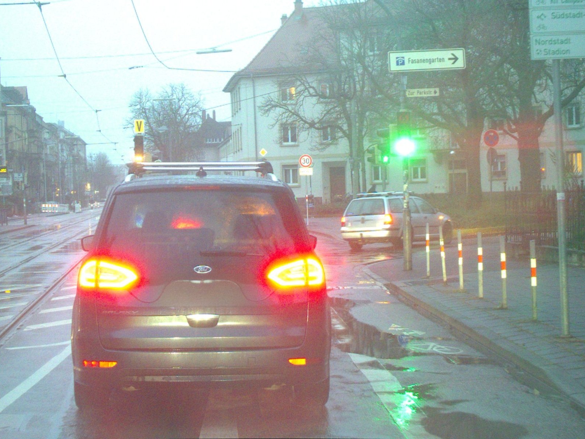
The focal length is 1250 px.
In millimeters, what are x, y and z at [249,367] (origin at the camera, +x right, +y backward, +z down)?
(-273, -8037, 941)

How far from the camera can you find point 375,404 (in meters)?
9.47

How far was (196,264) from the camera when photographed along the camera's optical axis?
8069 millimetres

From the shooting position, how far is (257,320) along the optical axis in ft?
26.4

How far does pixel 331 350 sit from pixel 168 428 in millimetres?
1170

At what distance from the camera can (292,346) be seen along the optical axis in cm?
807

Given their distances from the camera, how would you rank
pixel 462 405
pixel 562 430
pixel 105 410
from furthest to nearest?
pixel 462 405
pixel 562 430
pixel 105 410

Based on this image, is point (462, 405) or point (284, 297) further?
point (462, 405)

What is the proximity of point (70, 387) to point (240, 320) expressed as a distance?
1.18m

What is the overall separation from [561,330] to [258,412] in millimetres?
5681

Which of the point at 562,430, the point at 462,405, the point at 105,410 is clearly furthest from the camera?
the point at 462,405

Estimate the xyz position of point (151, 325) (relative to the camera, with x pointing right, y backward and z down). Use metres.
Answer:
(-0.90, -7.98, 0.67)

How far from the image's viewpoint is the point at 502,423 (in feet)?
28.9

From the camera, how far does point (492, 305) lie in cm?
1599

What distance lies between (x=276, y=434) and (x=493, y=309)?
7.90 m

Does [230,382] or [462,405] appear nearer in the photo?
[230,382]

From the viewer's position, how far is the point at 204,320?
8.00 metres

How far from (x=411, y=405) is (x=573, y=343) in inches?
125

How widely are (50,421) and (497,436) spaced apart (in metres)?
2.97

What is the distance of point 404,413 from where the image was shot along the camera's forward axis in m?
9.02

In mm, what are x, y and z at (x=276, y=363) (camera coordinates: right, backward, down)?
(-103, -8059, 918)

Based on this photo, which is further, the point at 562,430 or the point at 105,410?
the point at 562,430

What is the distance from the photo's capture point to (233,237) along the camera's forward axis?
26.6 ft
